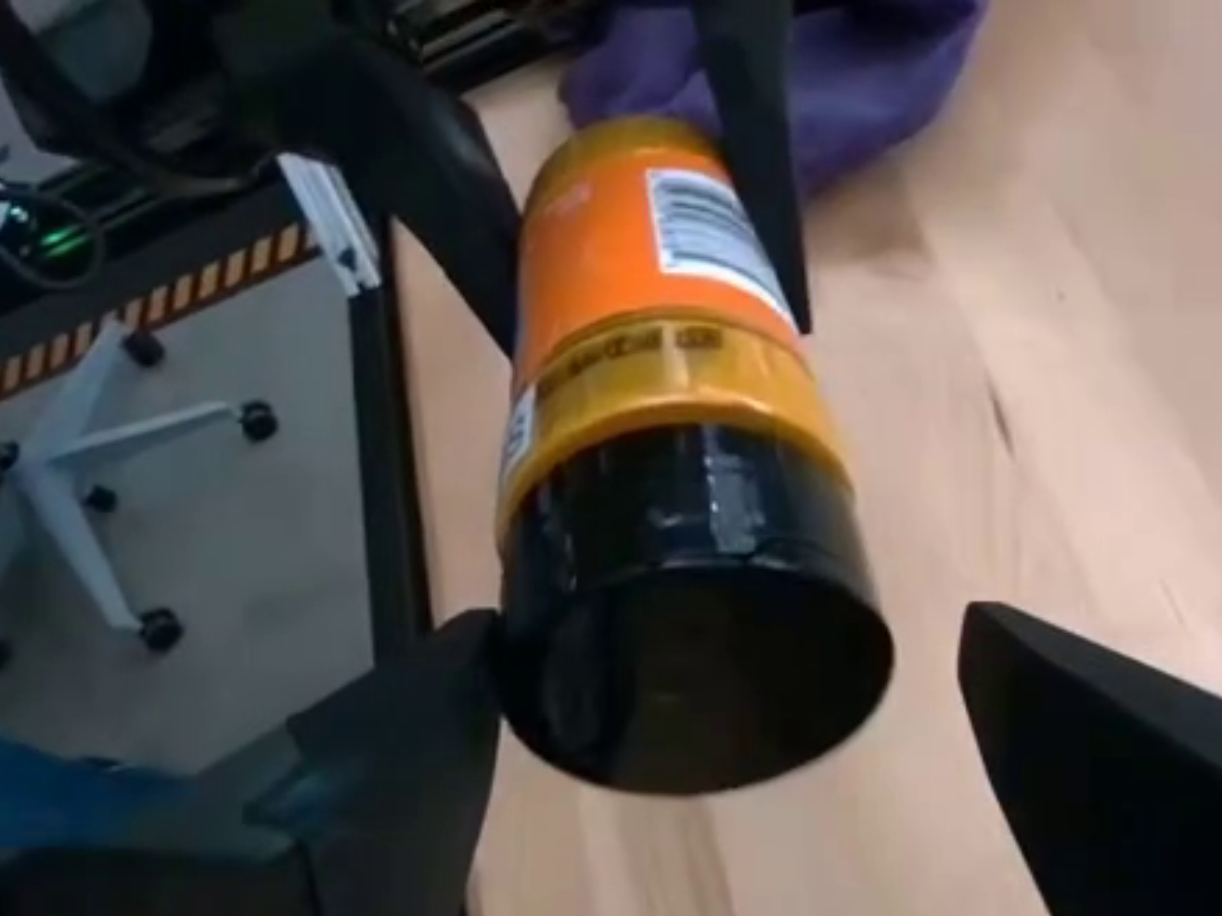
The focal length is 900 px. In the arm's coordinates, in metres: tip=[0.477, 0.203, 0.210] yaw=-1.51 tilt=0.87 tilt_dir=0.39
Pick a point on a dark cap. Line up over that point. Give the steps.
Dark cap: pixel (694, 627)
Spot straight below the gripper: (730, 645)
Gap right in the image ≈ 0.000 m
Gap up in the image ≈ -0.002 m
Image right, in the arm's axes = (cos(yaw), sin(yaw)) = (cos(-1.51), sin(-1.51)) = (0.061, -0.998)
Image up, in the arm's axes = (-sin(yaw), cos(yaw)) = (0.998, 0.061)
Move = gap right * image right + gap up * image up = 0.000 * (0.061, -0.998) + (-0.002) * (0.998, 0.061) = (-0.002, 0.000) m
New position = tip + move = (0.477, 0.203) + (-0.002, 0.000) = (0.475, 0.203) m
Distance to move = sqrt((-0.002)^2 + 0.000^2) = 0.002 m
Lined up to begin with (within 0.02 m)? 0.002 < 0.02, so yes
